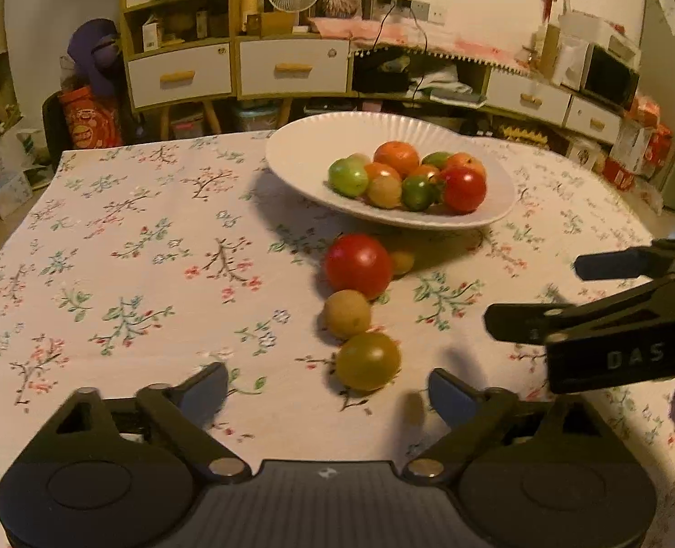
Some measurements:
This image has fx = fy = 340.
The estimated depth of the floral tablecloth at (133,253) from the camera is 21.9 cm.
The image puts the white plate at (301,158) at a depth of 27.3 cm.
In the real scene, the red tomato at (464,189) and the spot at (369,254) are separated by 9.0 cm, point to point.
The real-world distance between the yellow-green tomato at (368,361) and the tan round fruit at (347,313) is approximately 3.1 cm.
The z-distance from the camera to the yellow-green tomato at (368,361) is 14.6 cm.
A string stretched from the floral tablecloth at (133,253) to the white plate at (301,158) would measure 15.6 cm.
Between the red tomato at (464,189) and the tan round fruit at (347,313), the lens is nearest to the tan round fruit.
